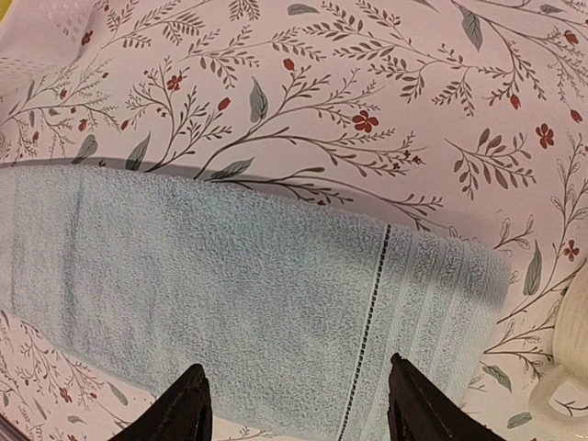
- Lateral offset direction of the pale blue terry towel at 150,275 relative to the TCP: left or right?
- left
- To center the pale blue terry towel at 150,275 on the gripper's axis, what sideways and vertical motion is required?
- left 97 millimeters, down 28 millimeters
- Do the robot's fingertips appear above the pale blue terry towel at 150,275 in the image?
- no
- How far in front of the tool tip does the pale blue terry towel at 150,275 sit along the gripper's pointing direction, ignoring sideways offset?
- 94 millimeters
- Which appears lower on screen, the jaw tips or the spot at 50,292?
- the jaw tips
